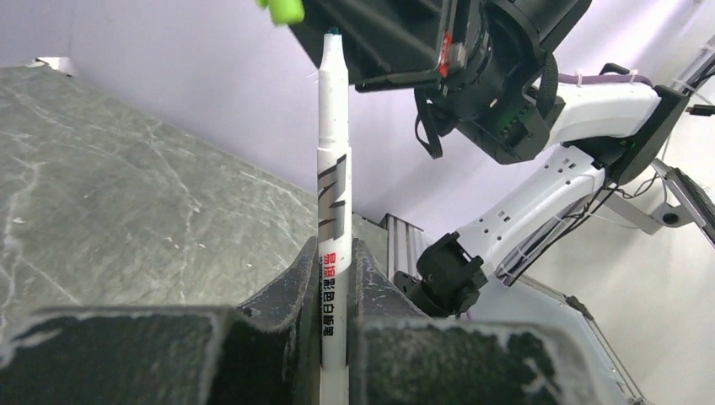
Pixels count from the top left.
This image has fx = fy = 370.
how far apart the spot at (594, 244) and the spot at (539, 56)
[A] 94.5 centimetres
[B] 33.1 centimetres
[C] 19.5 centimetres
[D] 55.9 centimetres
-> A
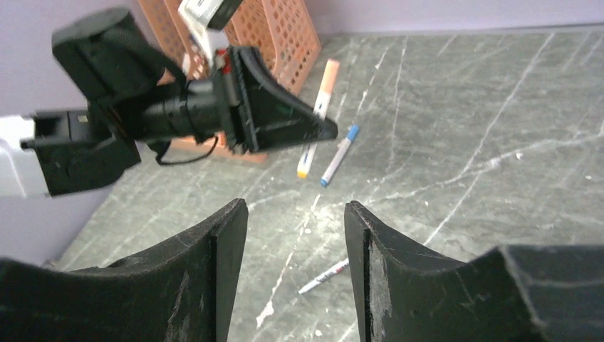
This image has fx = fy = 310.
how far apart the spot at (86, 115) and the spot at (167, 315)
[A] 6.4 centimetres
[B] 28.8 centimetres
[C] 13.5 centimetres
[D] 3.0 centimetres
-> B
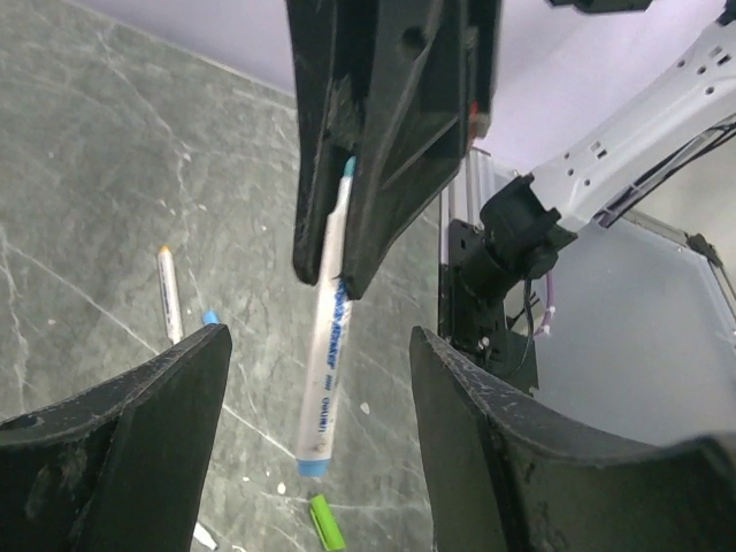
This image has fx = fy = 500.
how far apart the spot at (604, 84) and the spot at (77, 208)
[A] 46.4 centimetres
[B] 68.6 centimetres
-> B
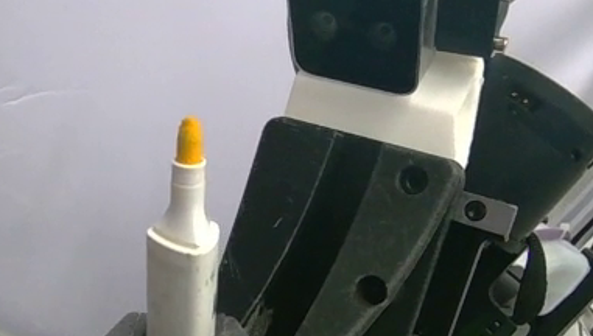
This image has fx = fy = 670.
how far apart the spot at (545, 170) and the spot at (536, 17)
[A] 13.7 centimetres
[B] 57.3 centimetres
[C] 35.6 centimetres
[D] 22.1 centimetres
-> B
